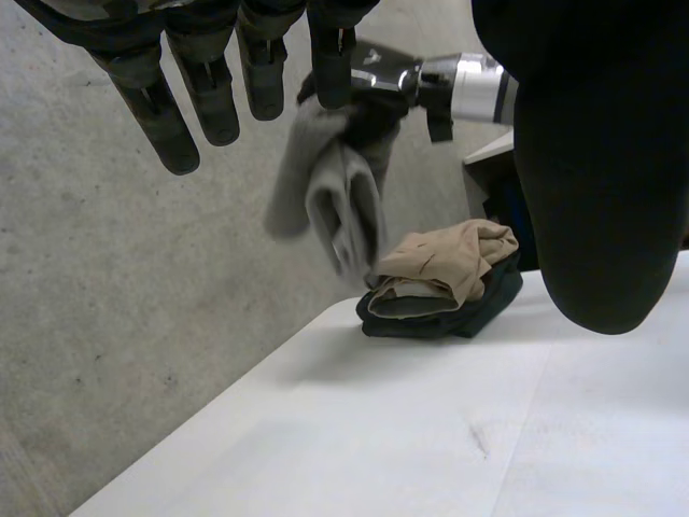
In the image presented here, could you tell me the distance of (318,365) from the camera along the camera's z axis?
0.705m

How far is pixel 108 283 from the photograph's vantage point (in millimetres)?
651

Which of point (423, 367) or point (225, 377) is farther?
point (225, 377)

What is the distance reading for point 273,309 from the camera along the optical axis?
0.889m

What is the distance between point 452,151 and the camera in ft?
5.552

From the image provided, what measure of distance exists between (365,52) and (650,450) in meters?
0.433

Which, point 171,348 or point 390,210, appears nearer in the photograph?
point 171,348

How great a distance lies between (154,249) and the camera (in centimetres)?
71.5

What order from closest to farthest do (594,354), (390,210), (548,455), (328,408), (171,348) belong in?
(548,455) < (594,354) < (328,408) < (171,348) < (390,210)

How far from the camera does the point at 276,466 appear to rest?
482mm

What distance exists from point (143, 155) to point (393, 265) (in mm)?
468

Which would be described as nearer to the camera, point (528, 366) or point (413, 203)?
point (528, 366)

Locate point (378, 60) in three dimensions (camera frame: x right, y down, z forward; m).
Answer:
(0.033, -0.204, 0.426)

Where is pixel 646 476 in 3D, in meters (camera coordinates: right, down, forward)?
(0.217, 0.155, 0.303)

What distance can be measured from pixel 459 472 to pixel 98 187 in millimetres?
645

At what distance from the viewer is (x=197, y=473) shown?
53.3 cm

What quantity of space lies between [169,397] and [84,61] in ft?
1.849

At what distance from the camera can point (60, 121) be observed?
2.084 ft

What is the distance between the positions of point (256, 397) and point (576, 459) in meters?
0.480

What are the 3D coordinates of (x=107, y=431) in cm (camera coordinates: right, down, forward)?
(-35.2, 25.0, 61.8)

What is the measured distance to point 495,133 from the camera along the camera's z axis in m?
2.115

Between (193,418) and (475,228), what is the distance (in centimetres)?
55.7

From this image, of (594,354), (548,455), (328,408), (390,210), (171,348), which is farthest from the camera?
(390,210)
